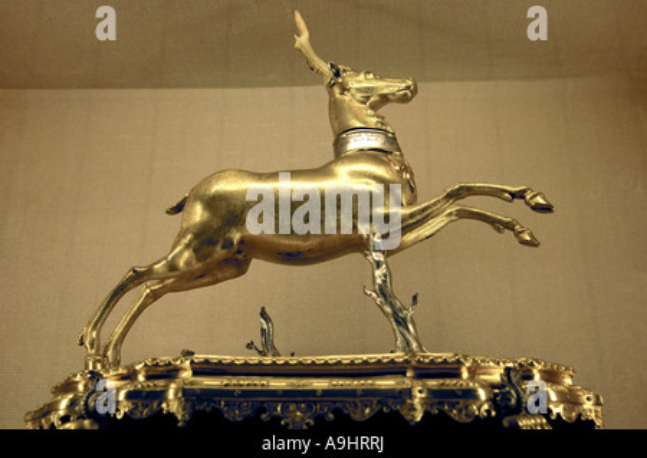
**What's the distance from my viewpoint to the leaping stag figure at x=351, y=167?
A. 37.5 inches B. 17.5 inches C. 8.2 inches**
A

